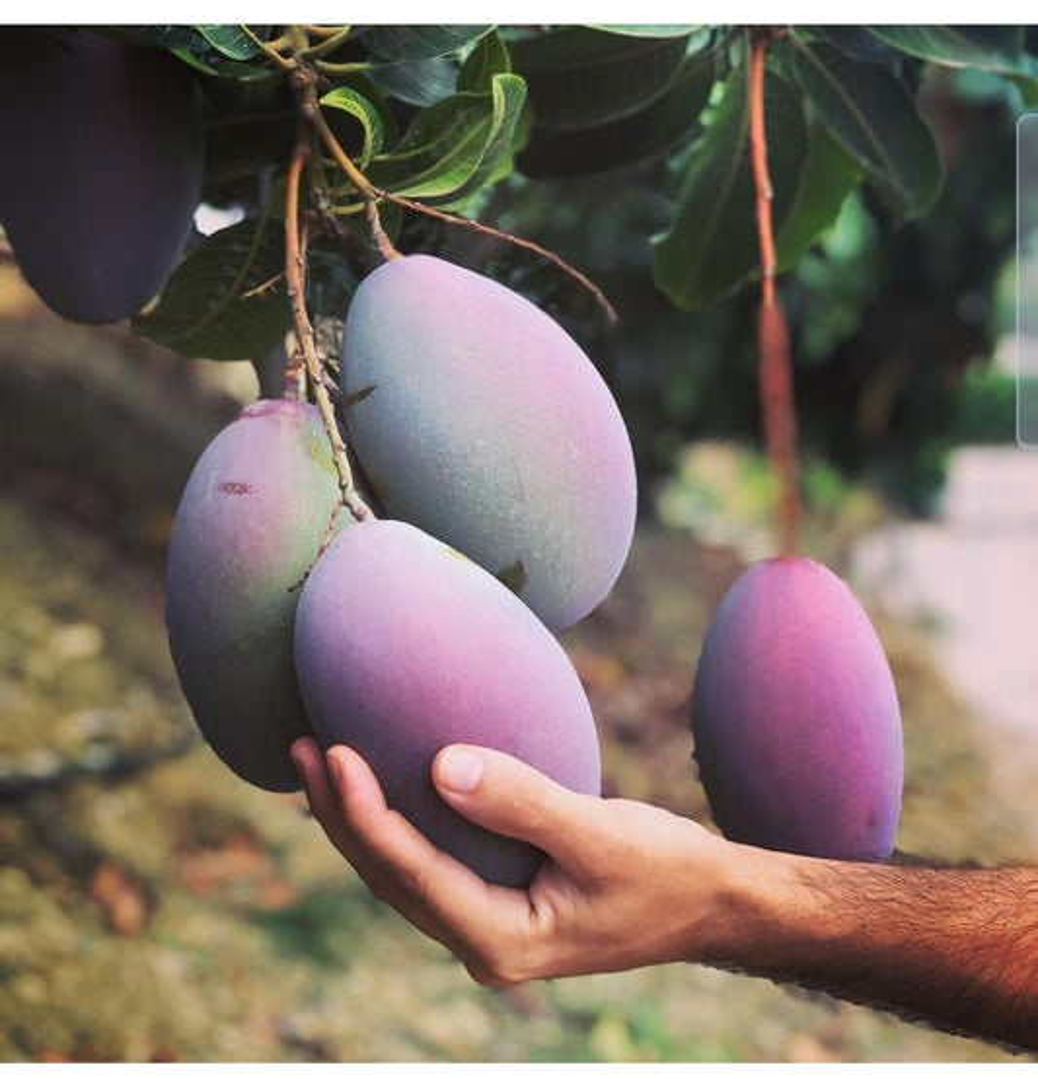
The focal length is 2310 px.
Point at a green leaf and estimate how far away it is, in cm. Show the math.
Pixel: (729, 195)
Edges: (680, 306), (779, 76)
Span in pixels = √((779 - 680)² + (306 - 76)²) = 250 px
Real span ≈ 8.2 cm
Distance from the camera = focal length × real span / span in pixels = 2310 × 8.2 / 250 = 75.8 cm
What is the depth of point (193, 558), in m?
0.568
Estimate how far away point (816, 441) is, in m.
0.964
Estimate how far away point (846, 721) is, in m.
0.627
